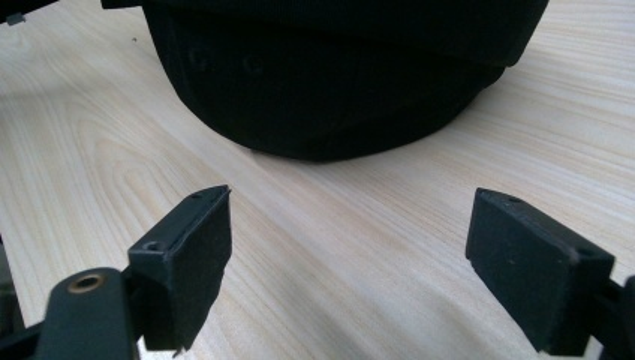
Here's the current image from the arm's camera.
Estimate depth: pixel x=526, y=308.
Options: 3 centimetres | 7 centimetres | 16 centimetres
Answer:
7 centimetres
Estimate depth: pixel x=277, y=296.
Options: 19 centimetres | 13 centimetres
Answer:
13 centimetres
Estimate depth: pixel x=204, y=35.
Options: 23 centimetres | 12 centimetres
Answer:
12 centimetres
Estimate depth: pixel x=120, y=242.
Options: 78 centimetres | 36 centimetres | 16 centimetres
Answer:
16 centimetres
